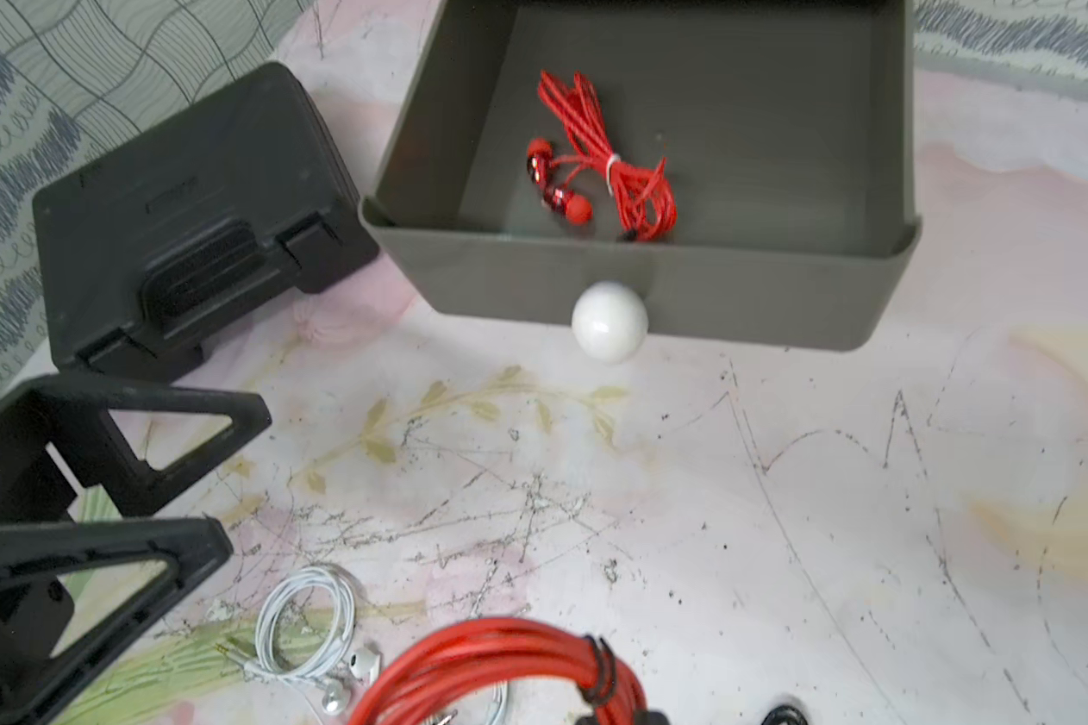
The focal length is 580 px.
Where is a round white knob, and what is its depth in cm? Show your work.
Location: (608, 320)
Endpoints: (590, 355), (628, 288)
Size in the image = sqrt((628 - 590)^2 + (355 - 288)^2) = 77 px
Real size ≈ 2.7 cm
Distance from the camera = focal length * real size / size in the image = 580 * 2.7 / 77 = 20.3 cm
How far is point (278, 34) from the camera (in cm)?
64.6
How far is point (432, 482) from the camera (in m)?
0.397
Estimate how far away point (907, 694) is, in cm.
31.1
